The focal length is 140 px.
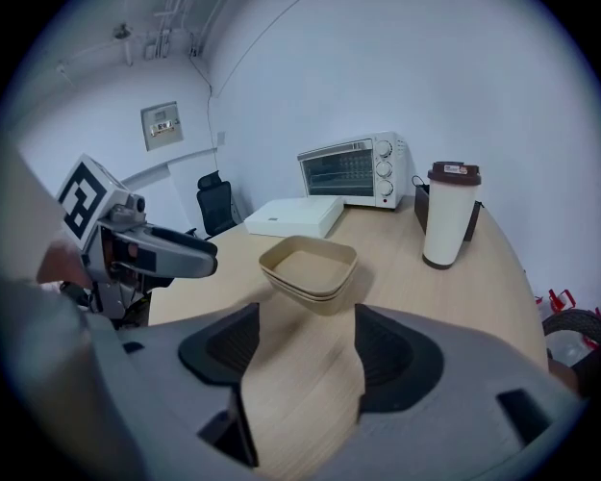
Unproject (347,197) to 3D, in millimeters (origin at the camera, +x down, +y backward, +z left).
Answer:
(-170, -545, -187)

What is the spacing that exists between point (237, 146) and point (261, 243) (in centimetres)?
152.7

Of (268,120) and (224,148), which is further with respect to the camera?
(224,148)

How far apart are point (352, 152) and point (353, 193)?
0.154m

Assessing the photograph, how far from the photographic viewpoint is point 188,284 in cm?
35.6

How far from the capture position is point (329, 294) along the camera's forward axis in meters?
0.187

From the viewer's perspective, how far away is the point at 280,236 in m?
0.479

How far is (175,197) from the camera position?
4.809ft

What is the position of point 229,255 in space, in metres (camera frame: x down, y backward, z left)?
(0.051, -0.455, 0.236)

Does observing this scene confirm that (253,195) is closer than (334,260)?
No

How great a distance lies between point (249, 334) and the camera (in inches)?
3.01

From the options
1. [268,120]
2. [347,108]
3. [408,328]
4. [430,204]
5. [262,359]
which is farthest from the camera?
[268,120]

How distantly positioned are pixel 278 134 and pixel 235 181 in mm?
1140

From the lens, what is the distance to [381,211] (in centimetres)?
49.0

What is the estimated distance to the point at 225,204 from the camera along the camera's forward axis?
1511mm

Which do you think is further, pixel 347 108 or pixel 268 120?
pixel 268 120

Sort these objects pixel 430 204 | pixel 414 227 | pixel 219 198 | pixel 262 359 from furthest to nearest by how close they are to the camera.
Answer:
pixel 219 198 > pixel 414 227 > pixel 430 204 > pixel 262 359

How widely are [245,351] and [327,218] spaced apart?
39.5cm

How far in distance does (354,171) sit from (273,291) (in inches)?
18.81

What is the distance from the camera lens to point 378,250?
31.3 cm

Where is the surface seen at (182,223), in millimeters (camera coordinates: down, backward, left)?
(-206, -1595, 1545)

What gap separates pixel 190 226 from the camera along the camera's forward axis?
168.2 centimetres

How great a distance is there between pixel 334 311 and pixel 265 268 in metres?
0.134
